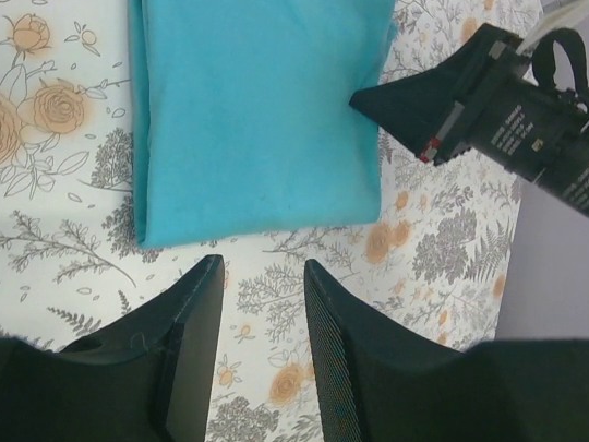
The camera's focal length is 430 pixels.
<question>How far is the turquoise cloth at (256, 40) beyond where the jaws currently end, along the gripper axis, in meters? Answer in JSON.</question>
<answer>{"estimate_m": 0.195}</answer>
